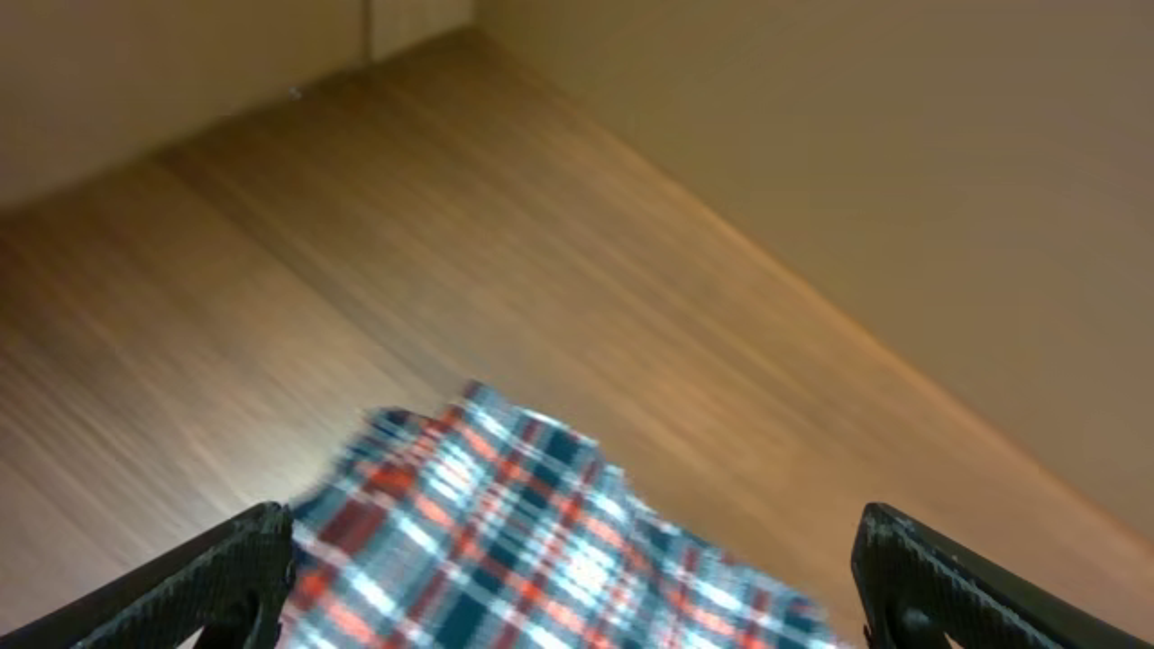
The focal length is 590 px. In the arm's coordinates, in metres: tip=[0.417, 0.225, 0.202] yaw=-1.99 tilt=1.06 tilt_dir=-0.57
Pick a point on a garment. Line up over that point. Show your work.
Garment: at (482, 541)
Spot straight below the gripper: (459, 635)
Error right in the picture ~ 0.006 m
Error up in the picture ~ 0.036 m
Picture right, in the arm's axes = (cos(yaw), sin(yaw)) = (cos(-1.99), sin(-1.99)) = (-0.407, -0.913)
Picture up, in the arm's axes = (-sin(yaw), cos(yaw)) = (0.913, -0.407)
Move = error right * picture right + error up * picture up = 0.006 * (-0.407, -0.913) + 0.036 * (0.913, -0.407) = (0.030, -0.020) m
Goal = tip + move = (0.417, 0.225) + (0.030, -0.020) = (0.447, 0.205) m
Distance to move = sqrt(0.030**2 + (-0.020)**2) = 0.036 m
Lined up before moving (within 0.02 m)? 0.036 >= 0.02, so no
